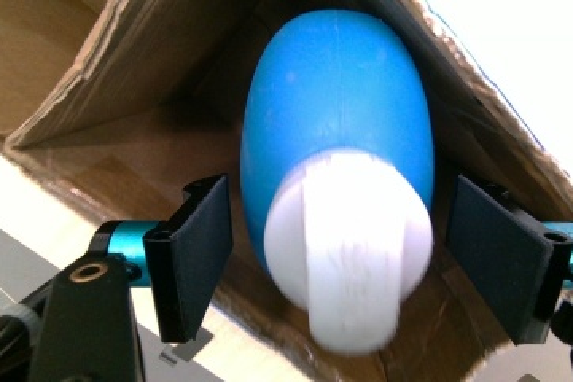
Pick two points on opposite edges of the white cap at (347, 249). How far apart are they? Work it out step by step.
Actual span ≈ 2.7 cm
Edges: (269, 211), (416, 284)
Apparent span = √((416 - 269)² + (284 - 211)²) = 164 px
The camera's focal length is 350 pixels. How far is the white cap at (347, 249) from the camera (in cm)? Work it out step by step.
Distance = focal length · actual span / apparent span = 350 · 2.7 / 164 = 5.8 cm
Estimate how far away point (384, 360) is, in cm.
13.8
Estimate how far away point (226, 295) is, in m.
0.098
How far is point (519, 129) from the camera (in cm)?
8.6
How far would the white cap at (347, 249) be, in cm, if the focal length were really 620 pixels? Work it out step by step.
Distance = focal length · actual span / apparent span = 620 · 2.7 / 164 = 10.2 cm
